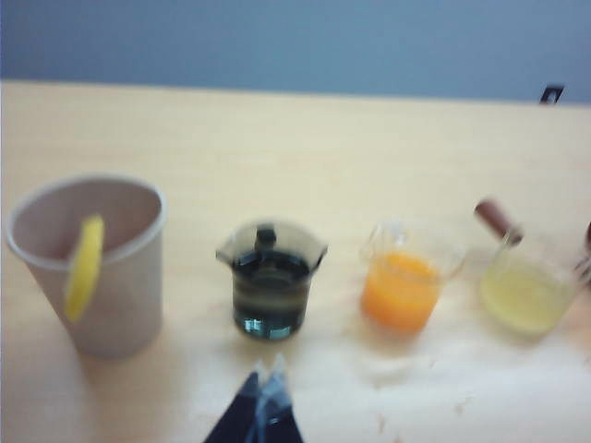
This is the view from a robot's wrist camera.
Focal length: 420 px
How much reach is still needed along the approach axis to get level with the measuring cup at pixel [270, 281] in inches?
5.3in

Follow the gripper's pointing line: does it get within 1.5in of the measuring cup at pixel [270, 281]?
No

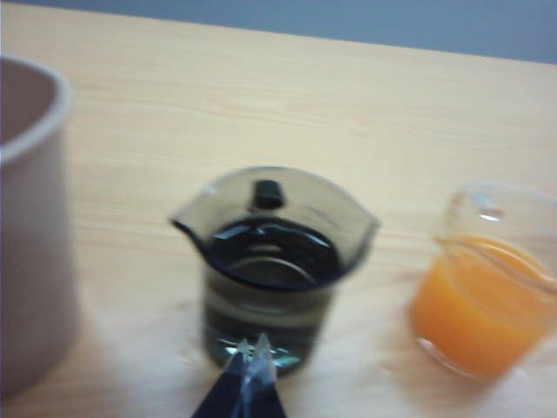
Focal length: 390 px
How much reach is still needed along the approach axis to get level with the beige paper cup at pixel [30, 226] in inches?
0.9in

Follow the gripper's pointing line: does it get within 1in of the beige paper cup at pixel [30, 226]?
No

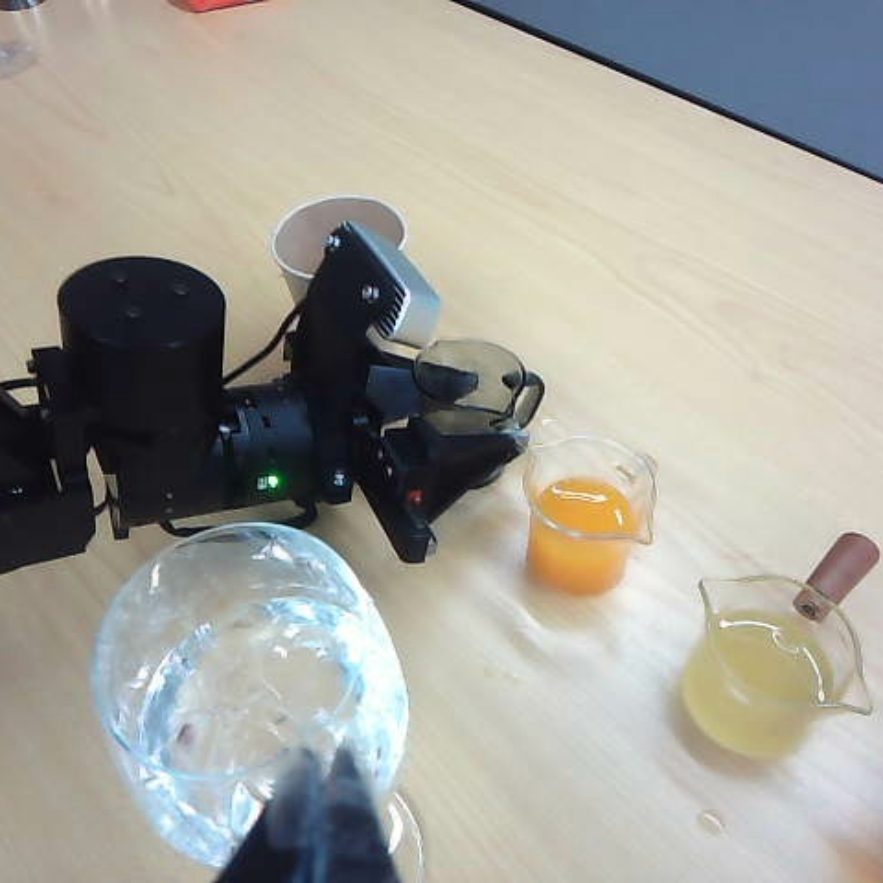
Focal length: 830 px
How much reach is still needed along the approach axis to get level with the beige paper cup at pixel [300, 247] in inches?
15.8in

Follow the gripper's pointing line: does it get within 1.9in of the beige paper cup at pixel [300, 247]?
No

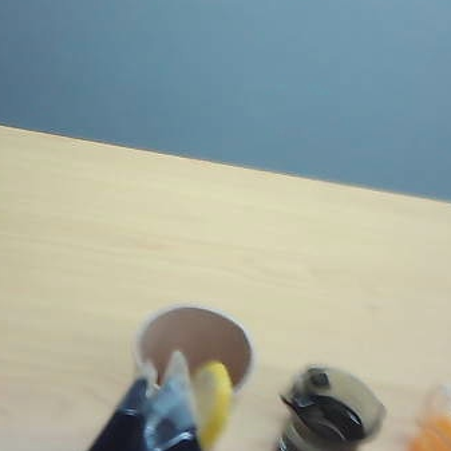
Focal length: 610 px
How much reach is still needed along the approach axis to get level with the paper cup at pixel [194, 344] in inches?
8.7in

